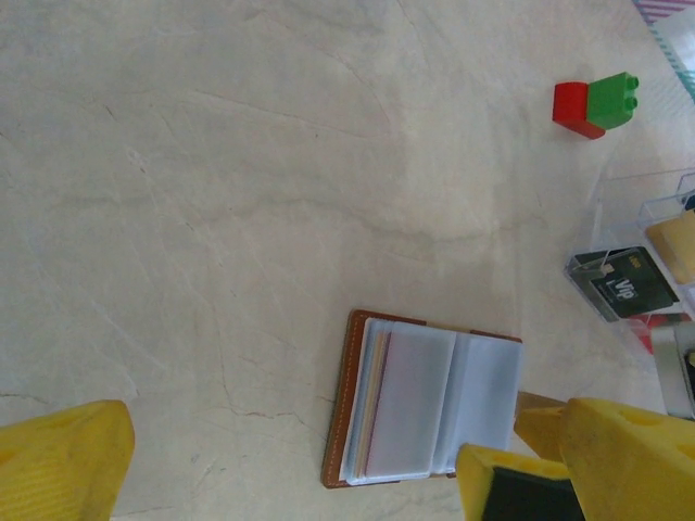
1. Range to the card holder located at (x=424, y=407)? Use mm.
276
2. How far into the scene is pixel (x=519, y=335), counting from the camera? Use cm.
33.9
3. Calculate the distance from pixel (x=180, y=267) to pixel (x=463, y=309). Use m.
0.195
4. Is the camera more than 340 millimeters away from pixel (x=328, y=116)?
Nope.
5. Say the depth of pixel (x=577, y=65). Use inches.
14.8
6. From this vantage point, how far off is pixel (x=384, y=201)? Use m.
0.265
